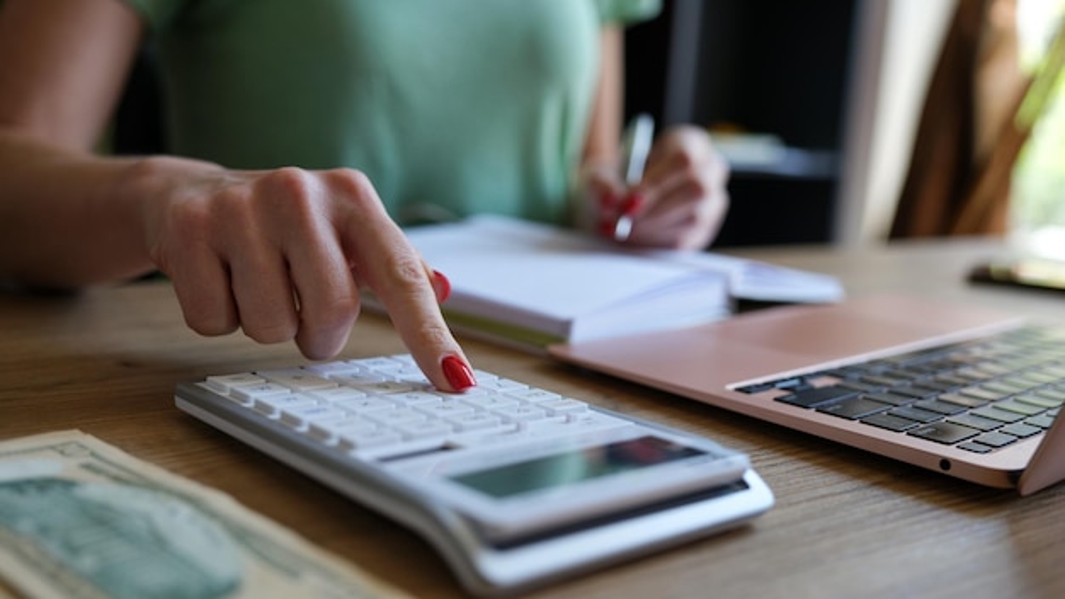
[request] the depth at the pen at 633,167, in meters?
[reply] 1.30
